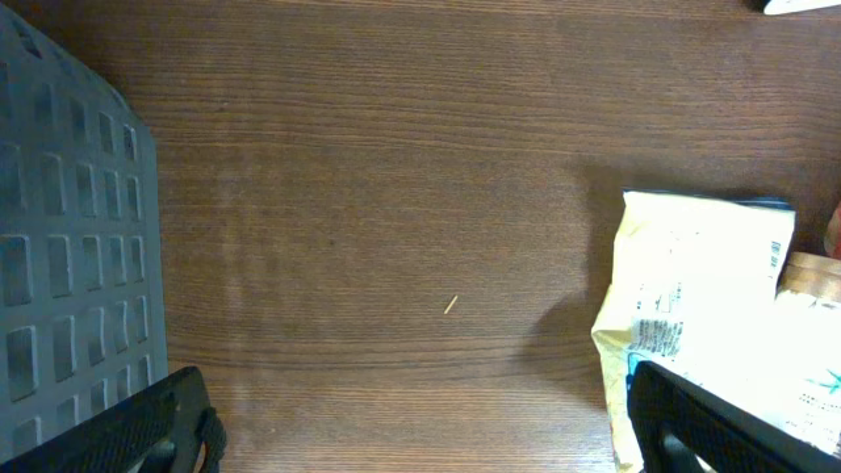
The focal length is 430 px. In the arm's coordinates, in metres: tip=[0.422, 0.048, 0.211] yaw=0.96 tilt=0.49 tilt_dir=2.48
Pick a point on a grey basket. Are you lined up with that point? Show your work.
Grey basket: at (83, 343)
Going straight down, the gripper lands at: (413, 292)
Offset right in the image ≈ -0.158 m
Offset up in the image ≈ -0.014 m
Image right, in the arm's axes = (cos(yaw), sin(yaw)) = (cos(0.96), sin(0.96)) = (0.574, 0.819)
Image up, in the arm's axes = (-sin(yaw), cos(yaw)) = (-0.819, 0.574)
Move = offset right × image right + offset up × image up = -0.158 × (0.574, 0.819) + (-0.014) × (-0.819, 0.574) = (-0.079, -0.137) m
Target = tip + move = (0.422, 0.048) + (-0.079, -0.137) = (0.343, -0.089) m
Length of the move = √((-0.079)² + (-0.137)²) = 0.158 m
Lined up (within 0.02 m)? 0.158 ≥ 0.02, so no
